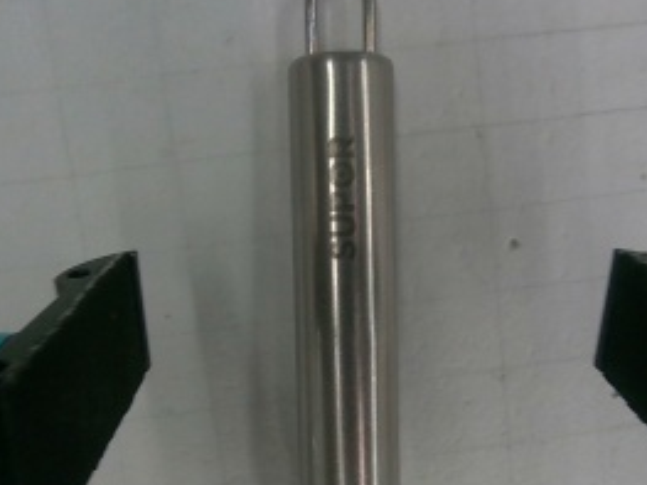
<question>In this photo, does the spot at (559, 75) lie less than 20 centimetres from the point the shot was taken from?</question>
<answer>Yes</answer>
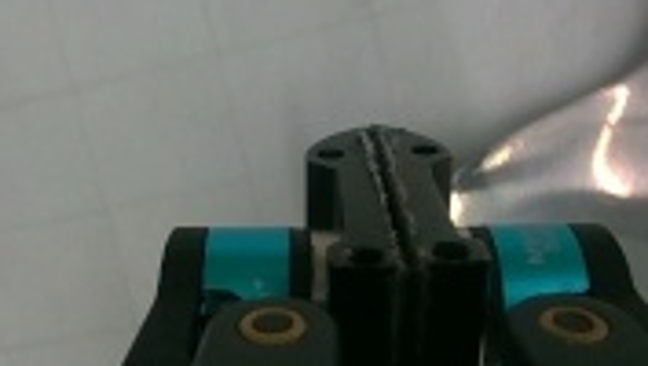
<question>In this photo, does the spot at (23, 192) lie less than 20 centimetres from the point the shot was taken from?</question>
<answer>Yes</answer>
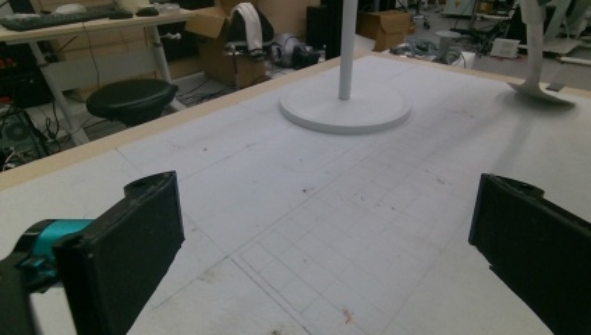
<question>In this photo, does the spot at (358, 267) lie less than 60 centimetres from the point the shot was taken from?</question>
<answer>Yes</answer>
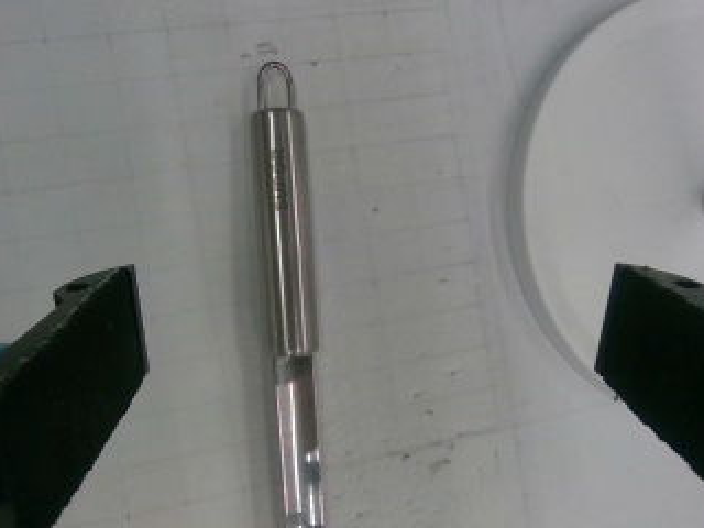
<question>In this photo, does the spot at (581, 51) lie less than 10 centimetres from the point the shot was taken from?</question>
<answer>No</answer>
